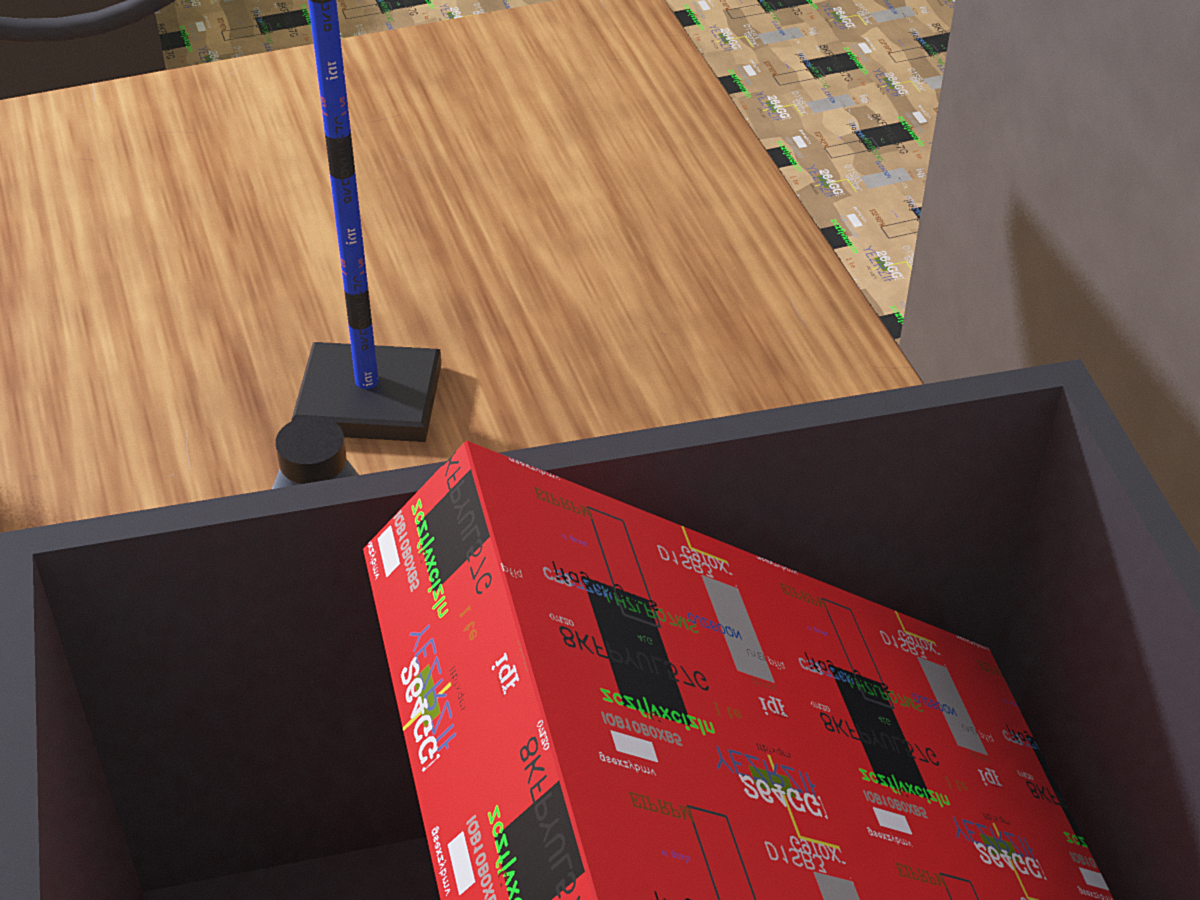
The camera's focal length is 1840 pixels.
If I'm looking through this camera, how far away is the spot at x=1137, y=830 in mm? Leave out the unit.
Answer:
684
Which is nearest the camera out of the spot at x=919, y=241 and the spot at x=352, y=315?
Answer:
spot at x=352, y=315
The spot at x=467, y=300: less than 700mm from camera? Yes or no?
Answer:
No.
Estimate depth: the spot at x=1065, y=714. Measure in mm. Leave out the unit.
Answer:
734
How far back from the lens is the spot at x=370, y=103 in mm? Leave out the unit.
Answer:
1190
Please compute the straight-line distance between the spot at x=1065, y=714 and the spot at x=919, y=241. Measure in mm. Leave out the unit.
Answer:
889
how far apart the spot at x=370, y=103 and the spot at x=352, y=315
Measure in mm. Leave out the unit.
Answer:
291
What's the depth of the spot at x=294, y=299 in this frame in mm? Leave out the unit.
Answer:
1054
